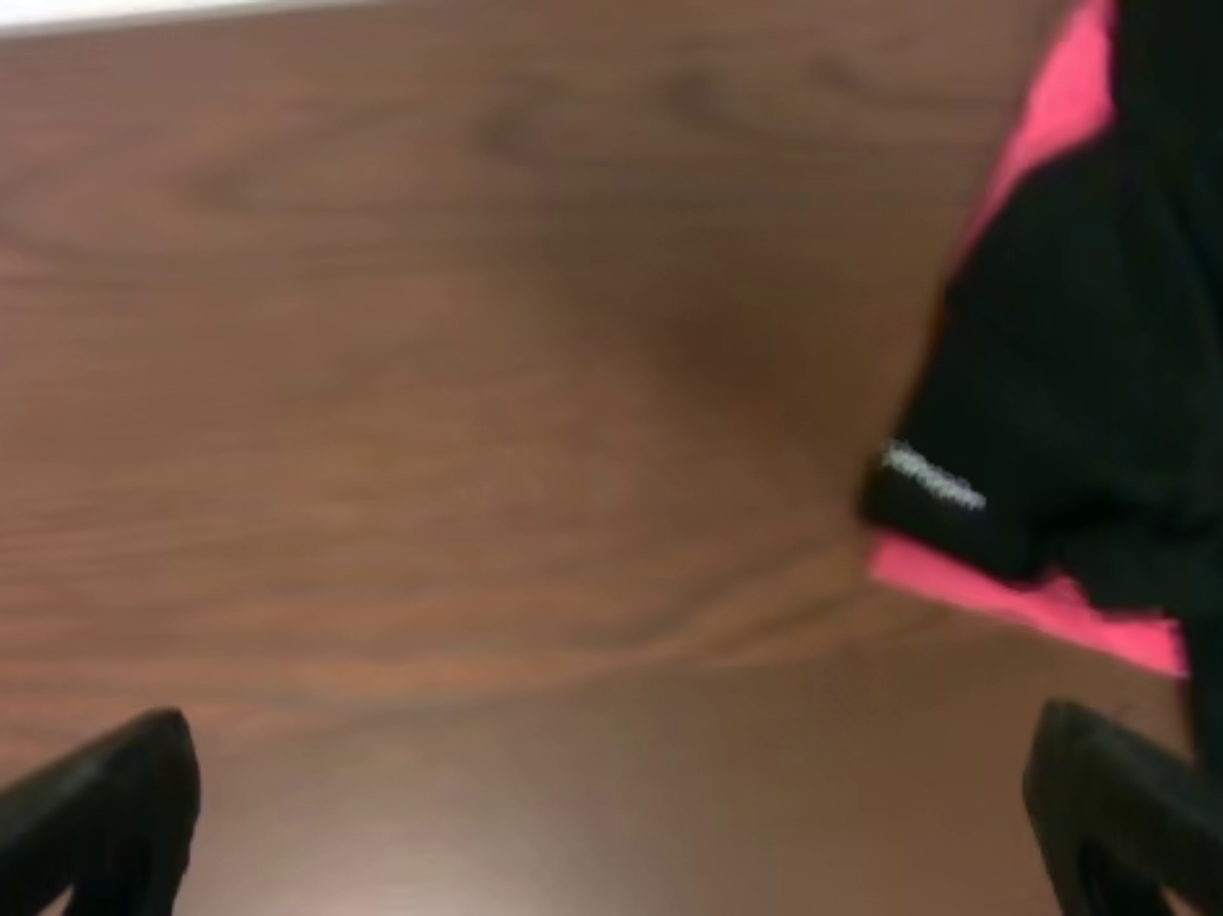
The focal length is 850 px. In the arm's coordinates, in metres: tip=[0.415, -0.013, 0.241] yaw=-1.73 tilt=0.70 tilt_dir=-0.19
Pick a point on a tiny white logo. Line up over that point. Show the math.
Tiny white logo: at (904, 459)
Where the gripper would land: (591, 724)
Gap right in the picture ≈ 0.131 m
Gap up in the picture ≈ 0.107 m
Picture right, in the arm's axes = (cos(yaw), sin(yaw)) = (cos(-1.73), sin(-1.73)) = (-0.159, -0.987)
Picture up, in the arm's axes = (-sin(yaw), cos(yaw)) = (0.987, -0.159)
Move = gap right × picture right + gap up × picture up = 0.131 × (-0.159, -0.987) + 0.107 × (0.987, -0.159) = (0.085, -0.146) m
New position = tip + move = (0.415, -0.013) + (0.085, -0.146) = (0.500, -0.159) m
Distance to move = √(0.085² + (-0.146)²) = 0.169 m
Lined up to begin with (within 0.02 m)? 0.169 ≥ 0.02, so no
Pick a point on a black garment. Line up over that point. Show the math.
Black garment: at (1169, 438)
Where the gripper would land: (591, 724)
Gap right in the picture ≈ 0.246 m
Gap up in the picture ≈ 0.118 m
Picture right, in the arm's axes = (cos(yaw), sin(yaw)) = (cos(-1.73), sin(-1.73)) = (-0.159, -0.987)
Picture up, in the arm's axes = (-sin(yaw), cos(yaw)) = (0.987, -0.159)
Move = gap right × picture right + gap up × picture up = 0.246 × (-0.159, -0.987) + 0.118 × (0.987, -0.159) = (0.077, -0.262) m
New position = tip + move = (0.415, -0.013) + (0.077, -0.262) = (0.492, -0.275) m
Distance to move = √(0.077² + (-0.262)²) = 0.273 m
Lined up to begin with (within 0.02 m)? 0.273 ≥ 0.02, so no
